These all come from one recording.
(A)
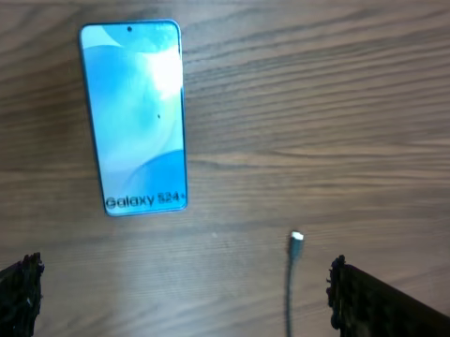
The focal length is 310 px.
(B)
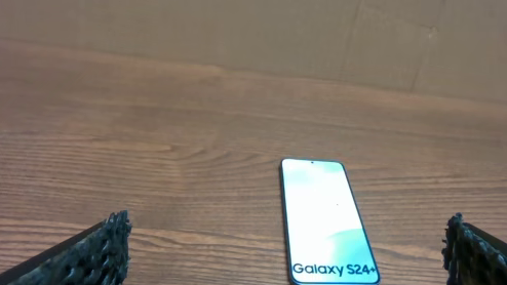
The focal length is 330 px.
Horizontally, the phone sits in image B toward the right.
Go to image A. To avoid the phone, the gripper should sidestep right.
